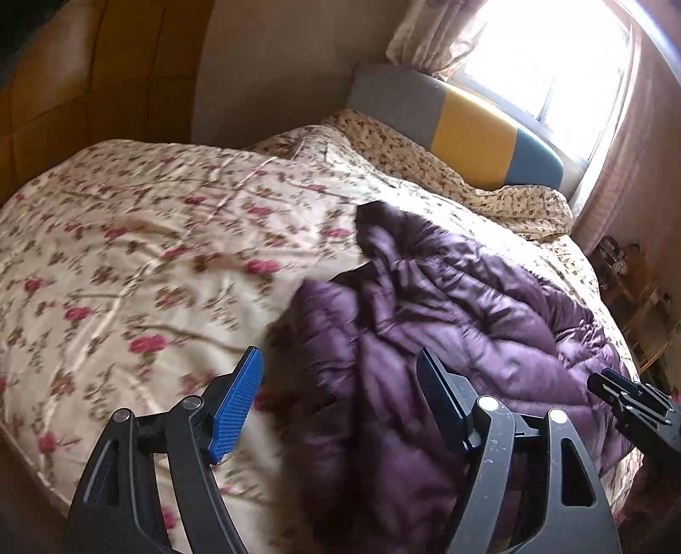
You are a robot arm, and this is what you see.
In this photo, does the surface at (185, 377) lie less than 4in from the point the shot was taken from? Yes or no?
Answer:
no
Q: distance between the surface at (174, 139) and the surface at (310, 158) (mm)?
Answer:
1201mm
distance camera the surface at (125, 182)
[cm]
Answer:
28.9cm
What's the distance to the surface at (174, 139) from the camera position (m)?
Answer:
1.126m
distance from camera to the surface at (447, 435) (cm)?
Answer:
7.0cm
